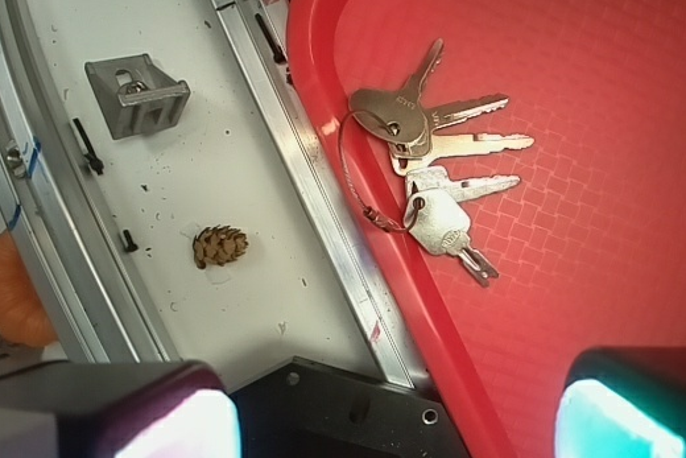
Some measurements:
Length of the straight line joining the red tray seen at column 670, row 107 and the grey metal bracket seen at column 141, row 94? 0.235 m.
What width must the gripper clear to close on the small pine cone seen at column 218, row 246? 0.025 m.
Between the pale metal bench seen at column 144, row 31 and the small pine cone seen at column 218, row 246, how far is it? 0.111 m.
